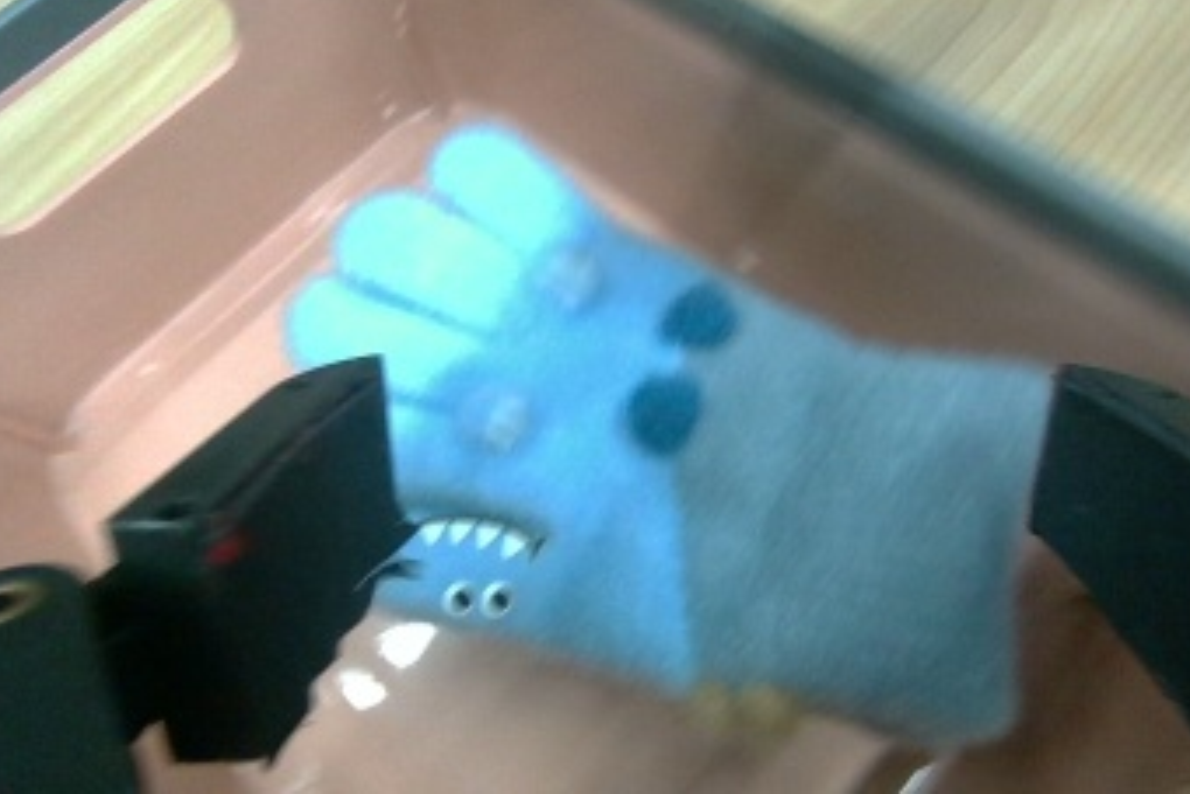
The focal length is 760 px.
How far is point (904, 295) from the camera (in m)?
0.160
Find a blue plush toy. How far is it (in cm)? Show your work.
Position in the image: (712, 487)
Endpoints: (289, 322), (1018, 537)
Size in the image = sqrt((1018 - 289)^2 + (537 - 322)^2) = 760 px
True size ≈ 12.4 cm
Depth = focal length * true size / size in the image = 760 * 12.4 / 760 = 12.4 cm
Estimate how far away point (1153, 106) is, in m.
0.215
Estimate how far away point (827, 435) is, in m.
0.120
